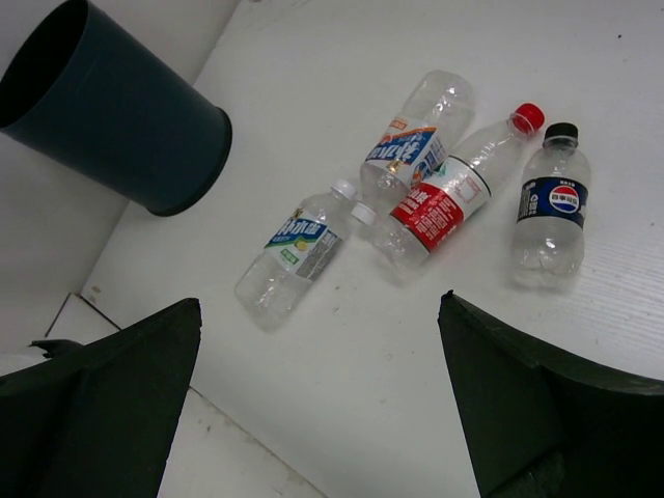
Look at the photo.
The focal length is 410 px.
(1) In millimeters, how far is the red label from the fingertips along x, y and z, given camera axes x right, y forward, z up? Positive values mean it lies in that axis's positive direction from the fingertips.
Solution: [101, 263, 58]
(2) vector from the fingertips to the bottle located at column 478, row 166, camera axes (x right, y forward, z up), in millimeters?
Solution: [151, 264, 105]
